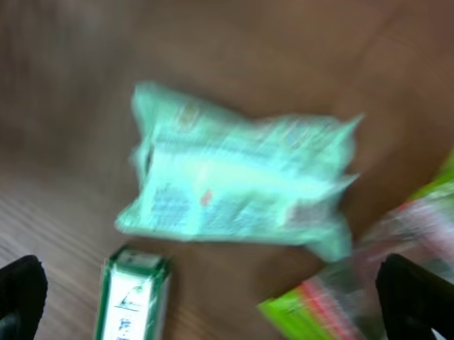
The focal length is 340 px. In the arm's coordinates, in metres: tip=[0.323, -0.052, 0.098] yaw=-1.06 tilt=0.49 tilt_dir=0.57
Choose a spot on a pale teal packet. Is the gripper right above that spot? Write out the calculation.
Pale teal packet: pixel (244, 180)
Going straight down, the gripper lands at: (217, 223)
Offset right in the image ≈ 0.015 m
Offset up in the image ≈ 0.024 m
Image right, in the arm's axes = (cos(yaw), sin(yaw)) = (cos(-1.06), sin(-1.06)) = (0.489, -0.872)
Image up, in the arm's axes = (-sin(yaw), cos(yaw)) = (0.872, 0.489)
Move = offset right × image right + offset up × image up = 0.015 × (0.489, -0.872) + 0.024 × (0.872, 0.489) = (0.028, -0.001) m
New position = tip + move = (0.323, -0.052) + (0.028, -0.001) = (0.351, -0.053) m
Distance to move = √(0.028² + (-0.001)²) = 0.028 m
Lined up (within 0.02 m)? 0.028 ≥ 0.02, so no
